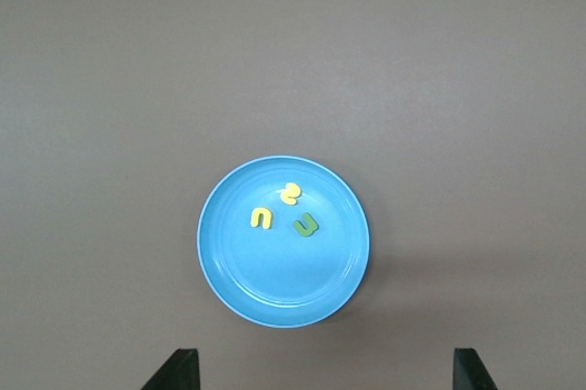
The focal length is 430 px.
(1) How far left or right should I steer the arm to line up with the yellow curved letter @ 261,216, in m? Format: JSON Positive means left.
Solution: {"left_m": 0.099}
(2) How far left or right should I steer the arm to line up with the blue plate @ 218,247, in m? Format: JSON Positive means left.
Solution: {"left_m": 0.151}
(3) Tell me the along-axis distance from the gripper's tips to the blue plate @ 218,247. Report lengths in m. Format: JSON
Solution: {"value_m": 0.341}
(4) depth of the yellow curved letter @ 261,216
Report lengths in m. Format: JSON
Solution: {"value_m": 0.506}
